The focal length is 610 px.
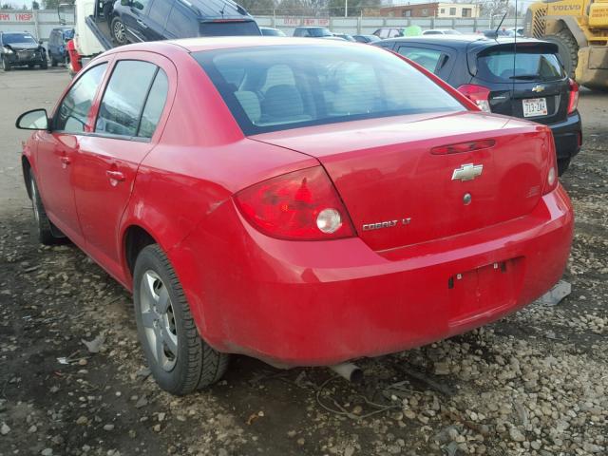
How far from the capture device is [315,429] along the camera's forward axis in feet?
8.43

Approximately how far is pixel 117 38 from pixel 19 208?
8.05 m

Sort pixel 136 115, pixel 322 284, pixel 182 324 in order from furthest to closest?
pixel 136 115, pixel 182 324, pixel 322 284

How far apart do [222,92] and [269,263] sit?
0.93 m

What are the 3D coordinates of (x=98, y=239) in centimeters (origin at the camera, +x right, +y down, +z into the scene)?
(-117, 7, 345)

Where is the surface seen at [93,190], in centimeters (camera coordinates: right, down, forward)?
(-114, -20, 330)

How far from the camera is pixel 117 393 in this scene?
2.88 meters

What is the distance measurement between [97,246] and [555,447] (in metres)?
2.58

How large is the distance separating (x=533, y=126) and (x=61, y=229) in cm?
317

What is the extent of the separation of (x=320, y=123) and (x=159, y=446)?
60.5 inches

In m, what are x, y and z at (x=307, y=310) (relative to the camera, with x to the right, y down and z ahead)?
(0.01, 0.29, 2.11)

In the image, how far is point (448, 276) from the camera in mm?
2295

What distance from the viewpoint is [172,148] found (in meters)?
2.65

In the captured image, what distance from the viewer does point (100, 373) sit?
3.07 metres

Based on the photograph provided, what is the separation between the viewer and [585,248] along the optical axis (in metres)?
4.64

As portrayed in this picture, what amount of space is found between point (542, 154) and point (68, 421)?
2.41 metres

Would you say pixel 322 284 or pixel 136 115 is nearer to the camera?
pixel 322 284

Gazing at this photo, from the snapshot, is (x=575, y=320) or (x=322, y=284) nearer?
(x=322, y=284)

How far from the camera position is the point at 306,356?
2178mm

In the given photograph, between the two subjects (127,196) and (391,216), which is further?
(127,196)

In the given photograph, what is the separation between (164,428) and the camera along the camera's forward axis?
2619 mm

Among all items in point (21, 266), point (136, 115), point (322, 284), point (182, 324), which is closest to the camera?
point (322, 284)

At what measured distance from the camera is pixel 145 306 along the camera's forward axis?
2.97m
